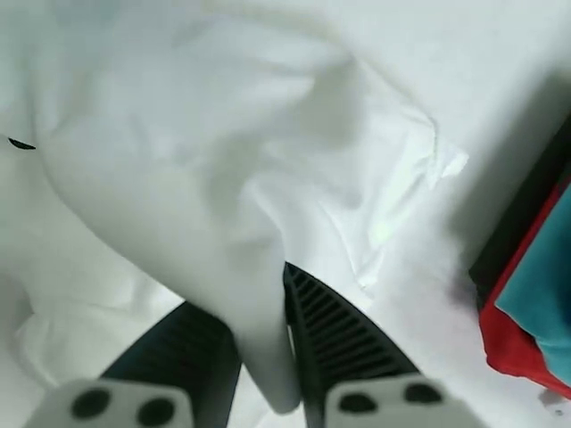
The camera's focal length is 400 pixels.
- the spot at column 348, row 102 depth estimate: 180 millimetres
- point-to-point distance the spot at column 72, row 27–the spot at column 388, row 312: 202 millimetres
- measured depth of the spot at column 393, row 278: 214 millimetres
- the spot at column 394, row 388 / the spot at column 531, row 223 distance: 157 millimetres
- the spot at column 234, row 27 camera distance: 176 millimetres
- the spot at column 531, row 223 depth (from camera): 196 millimetres
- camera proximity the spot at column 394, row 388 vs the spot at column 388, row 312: the spot at column 394, row 388
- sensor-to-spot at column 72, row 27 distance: 172 millimetres
